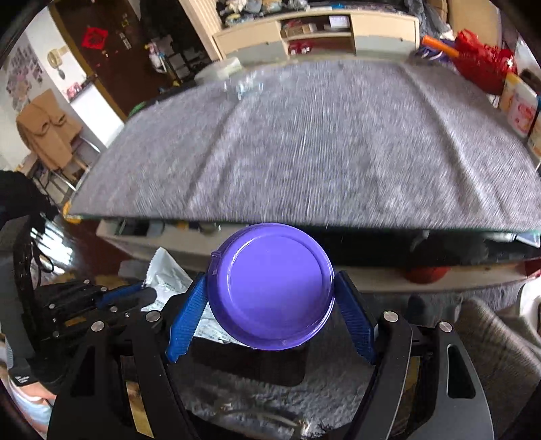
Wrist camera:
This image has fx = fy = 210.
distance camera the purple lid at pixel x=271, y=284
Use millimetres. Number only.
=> 105
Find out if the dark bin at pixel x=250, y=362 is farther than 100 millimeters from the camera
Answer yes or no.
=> Yes.
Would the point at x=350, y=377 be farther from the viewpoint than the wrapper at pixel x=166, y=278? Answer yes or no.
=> Yes.
